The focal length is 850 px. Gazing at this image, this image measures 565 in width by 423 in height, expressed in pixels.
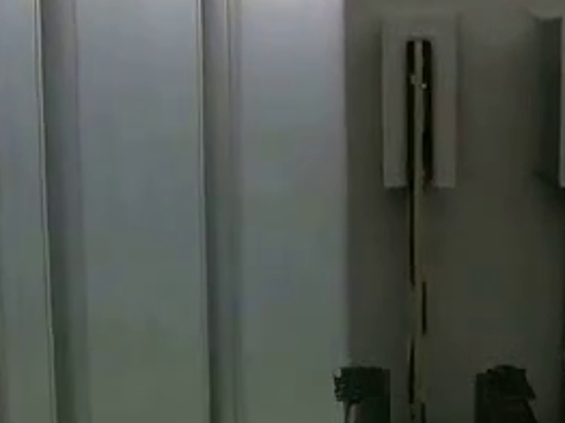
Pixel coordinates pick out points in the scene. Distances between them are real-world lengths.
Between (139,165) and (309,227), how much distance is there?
0.04 meters

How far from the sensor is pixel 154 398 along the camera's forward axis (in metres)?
0.22

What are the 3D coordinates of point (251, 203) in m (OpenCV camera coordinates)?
(-0.007, -0.002, 0.206)

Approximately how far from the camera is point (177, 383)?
0.22m

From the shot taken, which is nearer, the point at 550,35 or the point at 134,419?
the point at 550,35

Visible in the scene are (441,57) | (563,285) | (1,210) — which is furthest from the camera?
(1,210)

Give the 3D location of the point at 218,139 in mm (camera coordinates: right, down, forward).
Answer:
(-15, -18, 206)

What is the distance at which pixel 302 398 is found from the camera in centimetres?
21.1

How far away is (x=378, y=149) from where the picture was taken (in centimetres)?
19.3

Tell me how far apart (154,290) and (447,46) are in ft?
0.31

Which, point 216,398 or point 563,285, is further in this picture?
point 216,398

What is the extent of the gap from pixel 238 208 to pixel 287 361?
0.04m

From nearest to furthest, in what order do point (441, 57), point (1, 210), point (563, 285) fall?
point (441, 57) → point (563, 285) → point (1, 210)

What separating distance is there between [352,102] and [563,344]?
74 mm

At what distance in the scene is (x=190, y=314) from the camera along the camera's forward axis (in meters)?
0.21

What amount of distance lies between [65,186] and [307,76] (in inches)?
2.57

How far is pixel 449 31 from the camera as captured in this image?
16.5 cm

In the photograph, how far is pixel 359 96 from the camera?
19.3 cm

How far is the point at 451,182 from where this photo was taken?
0.17m

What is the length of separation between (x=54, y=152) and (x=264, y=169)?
52 millimetres

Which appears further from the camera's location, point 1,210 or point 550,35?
point 1,210

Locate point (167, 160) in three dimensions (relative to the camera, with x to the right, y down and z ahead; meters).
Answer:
(-0.027, -0.012, 0.208)

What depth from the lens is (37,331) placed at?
22.0 centimetres
